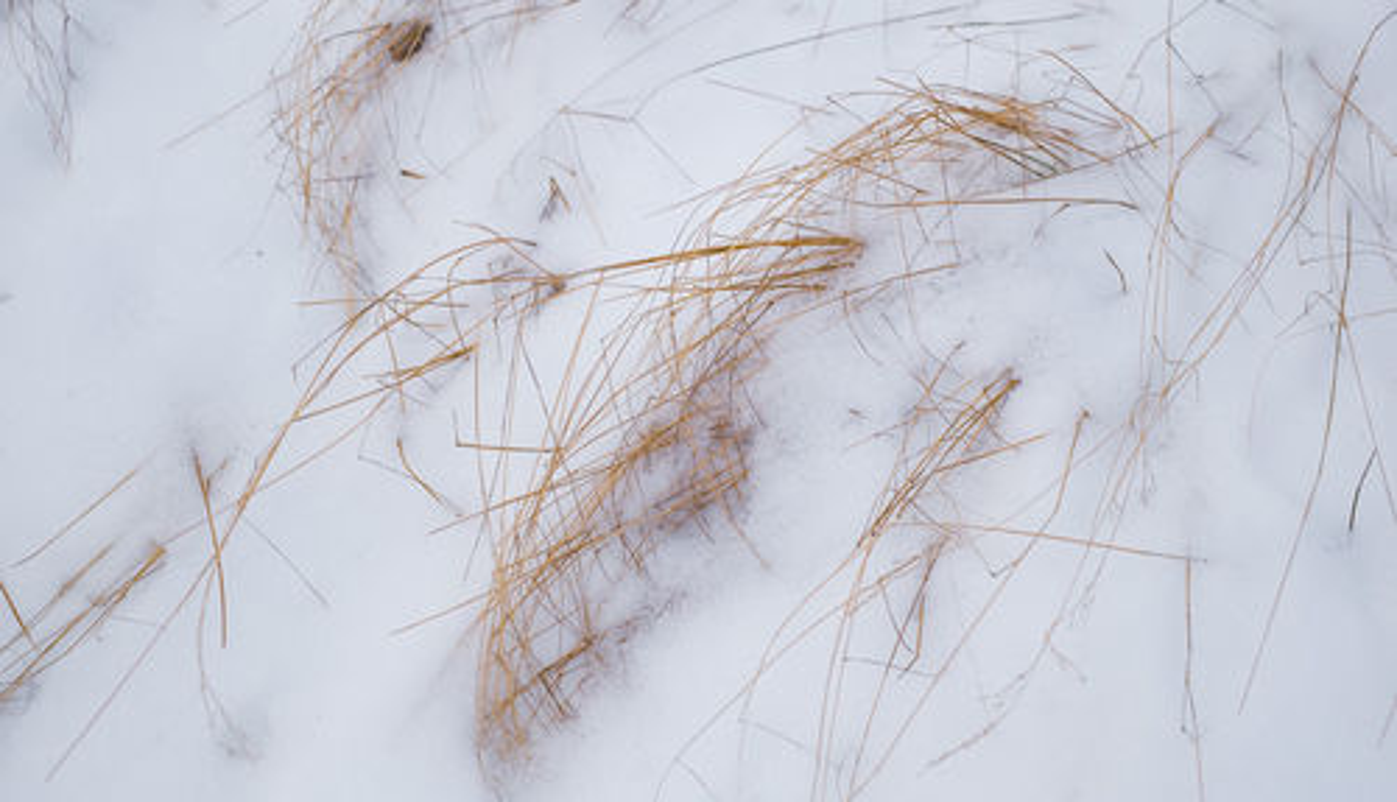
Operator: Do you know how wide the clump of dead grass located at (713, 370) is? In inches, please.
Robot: 8.2 inches.
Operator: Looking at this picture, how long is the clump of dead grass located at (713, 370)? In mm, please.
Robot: 450 millimeters.
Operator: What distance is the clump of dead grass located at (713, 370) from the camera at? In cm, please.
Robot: 58.1 centimeters.
